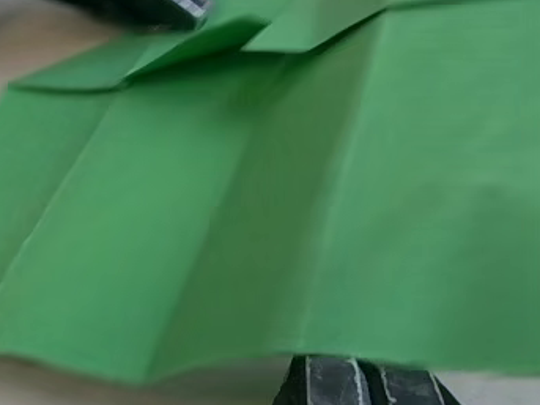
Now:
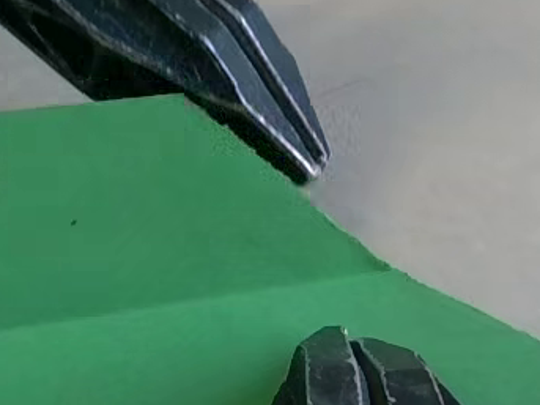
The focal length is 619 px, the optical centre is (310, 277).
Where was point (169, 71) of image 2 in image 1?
moved
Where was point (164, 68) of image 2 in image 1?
moved
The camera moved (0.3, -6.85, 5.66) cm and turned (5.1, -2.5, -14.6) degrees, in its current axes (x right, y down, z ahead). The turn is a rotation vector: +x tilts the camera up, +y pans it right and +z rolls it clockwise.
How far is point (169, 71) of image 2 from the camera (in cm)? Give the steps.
Same point in image 1: it moved, so can't triangulate
Estimated depth: about 10.1 cm
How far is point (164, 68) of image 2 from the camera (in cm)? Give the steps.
Same point in image 1: it moved, so can't triangulate
Estimated depth: about 10.1 cm
